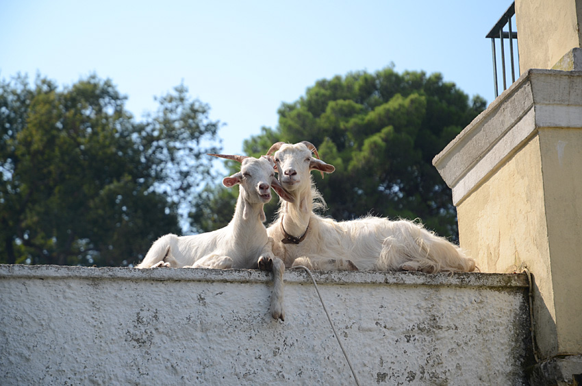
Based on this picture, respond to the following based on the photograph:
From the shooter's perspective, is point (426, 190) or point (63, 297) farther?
point (426, 190)

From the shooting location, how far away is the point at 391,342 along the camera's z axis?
481cm

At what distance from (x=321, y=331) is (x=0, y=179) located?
19.7 m

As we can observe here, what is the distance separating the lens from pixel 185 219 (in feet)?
73.0

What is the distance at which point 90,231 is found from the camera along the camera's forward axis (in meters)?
20.8

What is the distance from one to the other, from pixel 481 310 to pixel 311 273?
1.30 m

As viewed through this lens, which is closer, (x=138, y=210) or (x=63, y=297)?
(x=63, y=297)

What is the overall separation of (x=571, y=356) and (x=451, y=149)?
94.7 inches

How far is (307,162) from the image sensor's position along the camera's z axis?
6387 millimetres

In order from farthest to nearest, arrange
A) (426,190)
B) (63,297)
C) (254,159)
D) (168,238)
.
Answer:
(426,190) → (168,238) → (254,159) → (63,297)

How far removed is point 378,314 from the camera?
487 cm

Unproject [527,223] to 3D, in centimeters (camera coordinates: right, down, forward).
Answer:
(178, 23, 512)

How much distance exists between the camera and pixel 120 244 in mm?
20422

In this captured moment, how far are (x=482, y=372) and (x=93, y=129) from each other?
2031 cm

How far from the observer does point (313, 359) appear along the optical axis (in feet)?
15.3

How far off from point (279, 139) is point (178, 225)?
483cm

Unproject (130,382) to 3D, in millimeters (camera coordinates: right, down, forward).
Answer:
(-1030, 1212, 4367)

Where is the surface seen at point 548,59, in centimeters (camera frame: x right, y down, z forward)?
(214, -110, 566)

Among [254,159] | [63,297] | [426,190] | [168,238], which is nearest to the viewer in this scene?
[63,297]

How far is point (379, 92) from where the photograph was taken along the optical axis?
21859 millimetres

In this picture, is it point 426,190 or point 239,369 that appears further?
point 426,190

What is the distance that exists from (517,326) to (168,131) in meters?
20.1

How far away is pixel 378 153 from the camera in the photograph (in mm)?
18469
